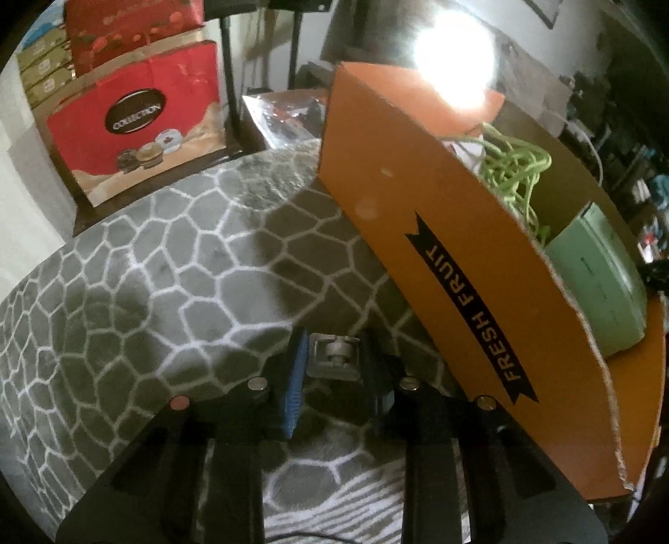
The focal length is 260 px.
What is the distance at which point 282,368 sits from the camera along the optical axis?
3.30 inches

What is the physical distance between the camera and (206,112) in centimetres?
38.0

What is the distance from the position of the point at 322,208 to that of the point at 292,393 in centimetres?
13.4

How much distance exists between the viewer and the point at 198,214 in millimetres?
160

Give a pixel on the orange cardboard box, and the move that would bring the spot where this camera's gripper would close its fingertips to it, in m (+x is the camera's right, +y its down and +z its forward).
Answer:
(468,268), offset (0.055, -0.035, -0.037)

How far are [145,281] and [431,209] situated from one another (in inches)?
6.50

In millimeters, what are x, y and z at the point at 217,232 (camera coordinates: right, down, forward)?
(-75, -25, 156)

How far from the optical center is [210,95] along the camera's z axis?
354 millimetres

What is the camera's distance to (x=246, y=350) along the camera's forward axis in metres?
0.12

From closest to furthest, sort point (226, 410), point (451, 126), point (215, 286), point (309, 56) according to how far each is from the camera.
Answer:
point (226, 410), point (215, 286), point (451, 126), point (309, 56)

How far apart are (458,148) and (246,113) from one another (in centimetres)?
46.4

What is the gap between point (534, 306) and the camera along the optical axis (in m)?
0.07

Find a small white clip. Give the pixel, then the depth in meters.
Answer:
[334,356], 0.113 meters

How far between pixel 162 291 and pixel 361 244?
0.13 meters

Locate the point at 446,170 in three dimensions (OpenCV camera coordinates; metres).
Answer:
(0.042, -0.037, 0.084)

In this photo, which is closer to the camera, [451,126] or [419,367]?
[419,367]

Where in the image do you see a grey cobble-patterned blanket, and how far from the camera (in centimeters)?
(175, 268), 13.9 centimeters

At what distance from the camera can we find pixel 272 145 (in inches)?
16.56

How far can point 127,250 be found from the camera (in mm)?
138

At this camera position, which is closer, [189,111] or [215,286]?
[215,286]
